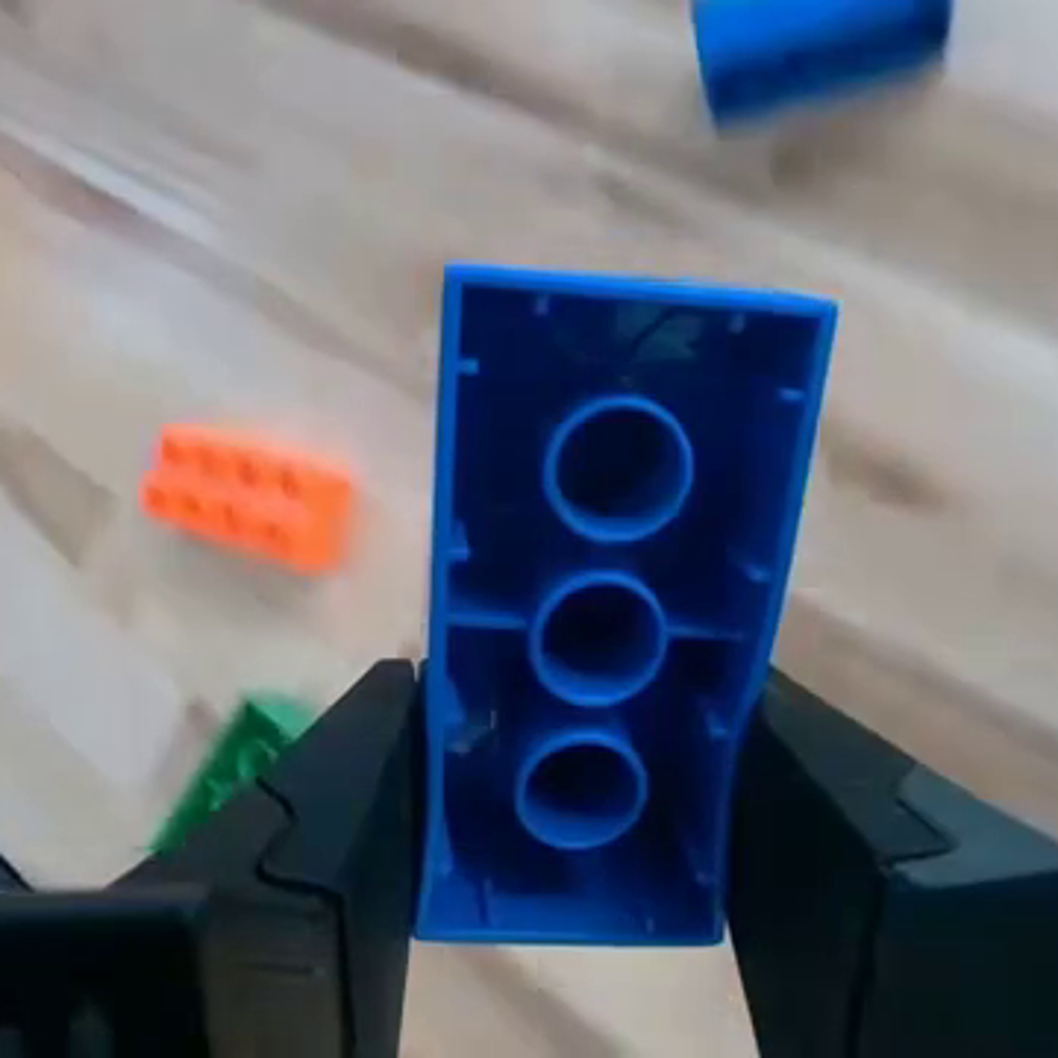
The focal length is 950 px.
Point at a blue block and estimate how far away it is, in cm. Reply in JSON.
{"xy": [630, 386], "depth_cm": 8.6}
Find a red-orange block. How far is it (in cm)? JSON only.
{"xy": [239, 489], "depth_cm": 31.1}
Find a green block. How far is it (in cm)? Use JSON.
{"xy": [271, 721], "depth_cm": 29.6}
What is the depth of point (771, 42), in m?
0.253
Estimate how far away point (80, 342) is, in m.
0.367
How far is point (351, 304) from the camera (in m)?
0.324
